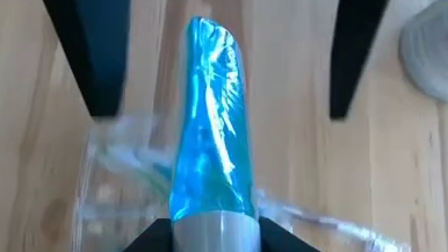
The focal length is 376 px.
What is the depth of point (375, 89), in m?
0.392
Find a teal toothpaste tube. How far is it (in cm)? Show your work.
Position in the image: (209, 121)
Edge pixels: (174, 171), (250, 169)
Size in pixels = √((250 - 174)² + (171 - 169)²) = 76 px
Real size ≈ 2.0 cm
Distance from the camera = focal length · real size / size in pixels = 376 · 2.0 / 76 = 9.9 cm
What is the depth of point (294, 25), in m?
0.383
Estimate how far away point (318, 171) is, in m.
0.353
